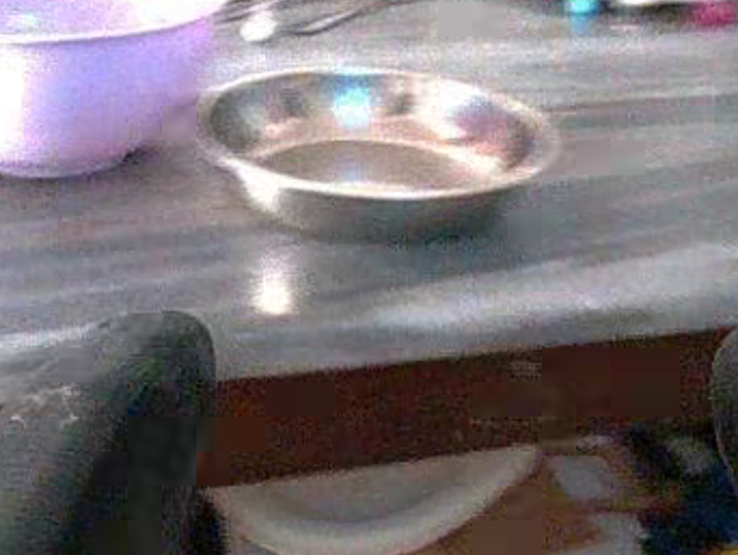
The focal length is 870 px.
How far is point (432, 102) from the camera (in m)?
0.371
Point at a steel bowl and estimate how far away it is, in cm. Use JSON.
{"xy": [352, 152], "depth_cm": 36.5}
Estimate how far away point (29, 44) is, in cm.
27.3
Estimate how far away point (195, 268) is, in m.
0.291
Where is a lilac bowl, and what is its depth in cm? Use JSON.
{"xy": [22, 63], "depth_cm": 27.8}
